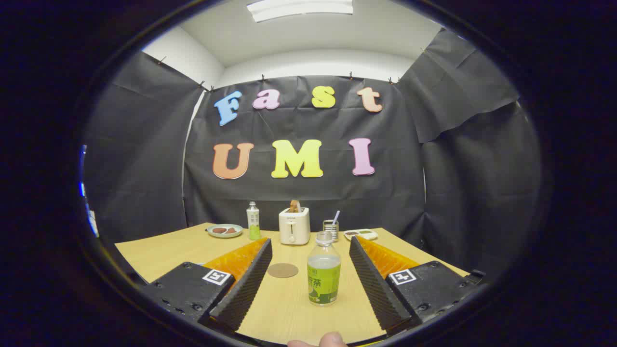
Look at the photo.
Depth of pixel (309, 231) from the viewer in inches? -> 29.0
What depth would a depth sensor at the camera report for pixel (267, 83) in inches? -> 42.2
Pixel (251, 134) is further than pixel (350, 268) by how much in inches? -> 24.1
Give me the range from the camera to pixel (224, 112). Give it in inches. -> 40.9
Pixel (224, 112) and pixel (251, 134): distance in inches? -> 16.0
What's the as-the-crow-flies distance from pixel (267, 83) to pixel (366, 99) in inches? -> 33.4
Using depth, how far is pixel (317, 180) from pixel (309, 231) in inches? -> 14.9
